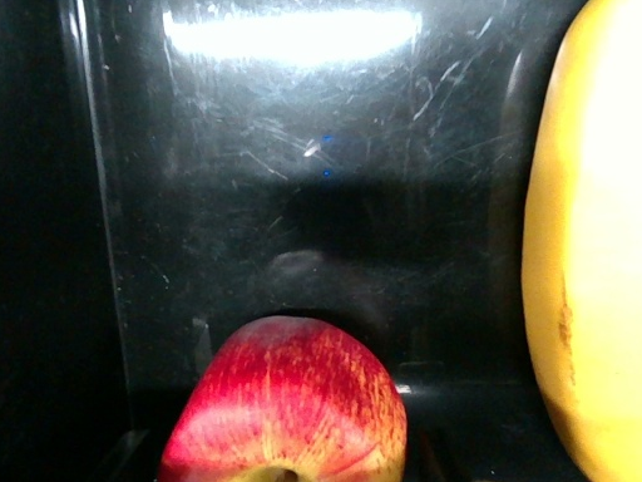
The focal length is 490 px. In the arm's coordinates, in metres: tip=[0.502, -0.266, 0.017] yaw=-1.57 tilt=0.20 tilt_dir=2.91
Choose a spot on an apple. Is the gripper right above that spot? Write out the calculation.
Apple: at (282, 460)
Spot straight below the gripper: (288, 442)
Gap right in the picture ≈ 0.005 m
Gap up in the picture ≈ 0.029 m, ignoring height (the point only appears below the landing spot because of the viewpoint)
Picture right, in the arm's axes = (cos(yaw), sin(yaw)) = (cos(-1.57), sin(-1.57)) = (0.001, -1.000)
Picture up, in the arm's axes = (-sin(yaw), cos(yaw)) = (1.000, 0.001)
Move = gap right × picture right + gap up × picture up = 0.005 × (0.001, -1.000) + 0.029 × (1.000, 0.001) = (0.029, -0.005) m
Goal = tip + move = (0.502, -0.266) + (0.029, -0.005) = (0.531, -0.271) m
Length of the move = √(0.029² + (-0.005)²) = 0.029 m
Lined up (within 0.02 m)? 0.029 ≥ 0.02, so no
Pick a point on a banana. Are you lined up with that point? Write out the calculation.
Banana: at (631, 84)
Spot straight below the gripper: (288, 442)
Gap right in the picture ≈ 0.090 m
Gap up in the picture ≈ 0.112 m
Picture right, in the arm's axes = (cos(yaw), sin(yaw)) = (cos(-1.57), sin(-1.57)) = (0.001, -1.000)
Picture up, in the arm's axes = (-sin(yaw), cos(yaw)) = (1.000, 0.001)
Move = gap right × picture right + gap up × picture up = 0.090 × (0.001, -1.000) + 0.112 × (1.000, 0.001) = (0.112, -0.090) m
Goal = tip + move = (0.502, -0.266) + (0.112, -0.090) = (0.614, -0.356) m
Length of the move = √(0.112² + (-0.090)²) = 0.144 m
Lined up (within 0.02 m)? 0.144 ≥ 0.02, so no
